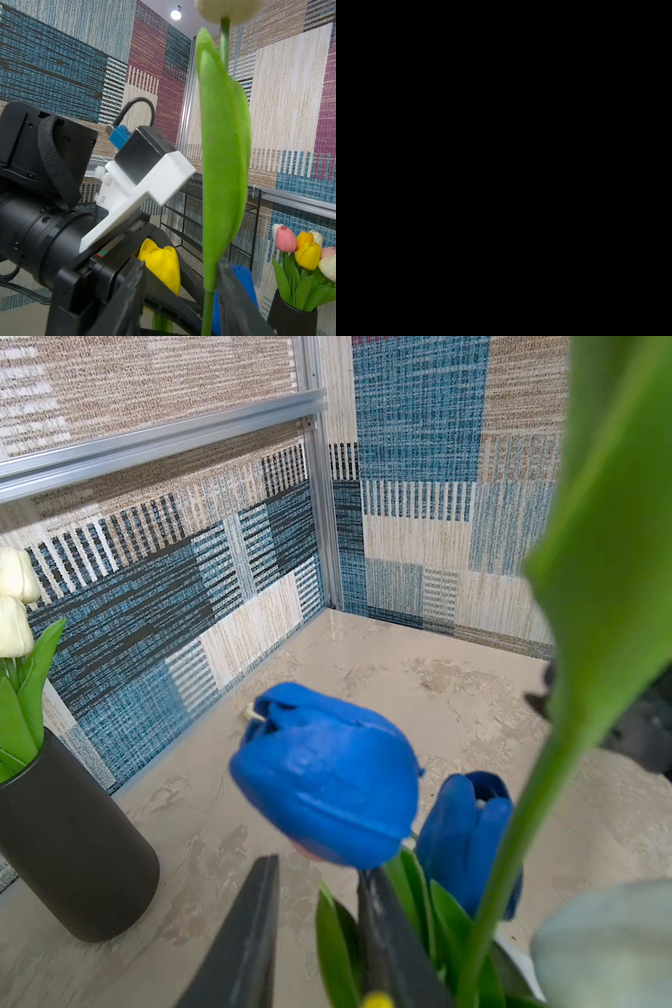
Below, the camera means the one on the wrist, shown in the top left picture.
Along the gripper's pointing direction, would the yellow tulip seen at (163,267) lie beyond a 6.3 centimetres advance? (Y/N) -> N
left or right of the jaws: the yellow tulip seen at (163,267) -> left
